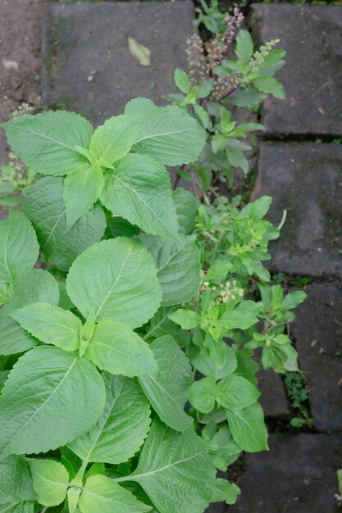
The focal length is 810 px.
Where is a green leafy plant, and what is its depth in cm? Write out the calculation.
Position in the image: (225, 96)
Edges: (205, 191), (238, 9)
Apparent size = sqrt((238 - 205)^2 + (191 - 9)^2) = 185 px
Actual size ≈ 23.1 cm
Depth = focal length * actual size / apparent size = 810 * 23.1 / 185 = 101.1 cm
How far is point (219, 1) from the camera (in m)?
1.276
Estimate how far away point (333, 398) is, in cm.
115.4
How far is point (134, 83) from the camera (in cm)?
121.9
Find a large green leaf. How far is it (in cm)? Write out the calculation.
Position in the image: (55, 223)
Edges: (32, 185), (81, 251)
Apparent size = sqrt((81 - 32)^2 + (251 - 185)^2) = 82 px
Actual size ≈ 8.6 cm
Depth = focal length * actual size / apparent size = 810 * 8.6 / 82 = 85.0 cm
